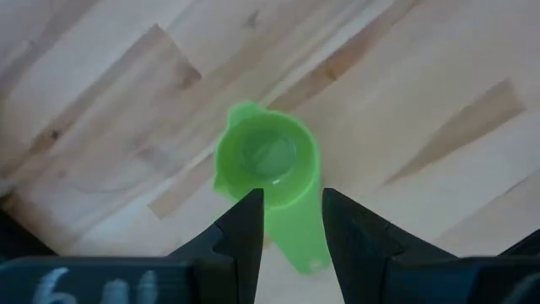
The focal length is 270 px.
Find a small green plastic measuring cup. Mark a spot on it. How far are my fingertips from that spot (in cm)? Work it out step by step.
Where the fingertips would meet: at (297, 202), depth: about 11.0 cm
Small green plastic measuring cup: at (267, 150), depth: about 19.1 cm
Forward = object depth - fingertip depth = 19.1 - 11.0 = 8.1 cm
Right of the fingertips: about -1.3 cm
Down from the fingertips: about -2.2 cm
Straight-line distance = sqrt(forward^2 + right^2 + down^2) = sqrt(8.1^2 + (-1.3)^2 + (-2.2)^2) = 8.5 cm
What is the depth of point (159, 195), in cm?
20.8
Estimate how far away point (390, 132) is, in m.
0.204
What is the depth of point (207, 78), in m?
0.188
